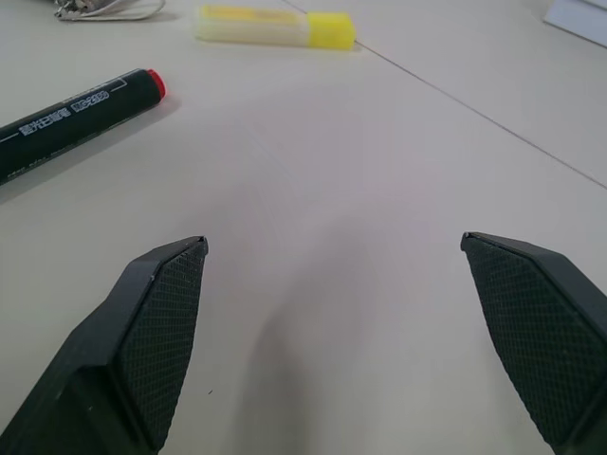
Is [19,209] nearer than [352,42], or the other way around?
[19,209]

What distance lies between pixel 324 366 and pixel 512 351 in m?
0.056

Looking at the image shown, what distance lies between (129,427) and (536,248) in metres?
0.085

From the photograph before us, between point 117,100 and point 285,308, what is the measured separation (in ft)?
0.417

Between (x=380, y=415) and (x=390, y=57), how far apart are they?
23.8 centimetres

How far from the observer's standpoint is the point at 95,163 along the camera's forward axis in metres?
0.161

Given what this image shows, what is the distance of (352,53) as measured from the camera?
0.852ft

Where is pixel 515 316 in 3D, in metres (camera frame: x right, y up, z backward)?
(0.045, -0.019, -0.078)

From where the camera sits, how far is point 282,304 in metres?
0.128

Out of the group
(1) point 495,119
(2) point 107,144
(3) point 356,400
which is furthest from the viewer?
(1) point 495,119

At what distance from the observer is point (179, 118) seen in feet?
0.616

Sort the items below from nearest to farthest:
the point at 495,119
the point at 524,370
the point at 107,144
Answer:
the point at 524,370, the point at 107,144, the point at 495,119

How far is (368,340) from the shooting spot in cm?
12.4

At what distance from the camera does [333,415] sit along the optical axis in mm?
109

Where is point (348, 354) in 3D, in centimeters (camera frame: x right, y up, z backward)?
(1.6, -4.1, -12.1)

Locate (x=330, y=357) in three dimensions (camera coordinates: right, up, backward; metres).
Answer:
(0.010, -0.042, -0.120)

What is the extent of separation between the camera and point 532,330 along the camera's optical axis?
0.072 m

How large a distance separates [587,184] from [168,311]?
9.09 inches

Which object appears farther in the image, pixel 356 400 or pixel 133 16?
pixel 133 16

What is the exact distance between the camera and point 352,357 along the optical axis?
12.1cm

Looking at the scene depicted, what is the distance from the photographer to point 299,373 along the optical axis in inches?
4.53

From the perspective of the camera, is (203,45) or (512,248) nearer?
(512,248)

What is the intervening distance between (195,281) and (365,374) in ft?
0.203
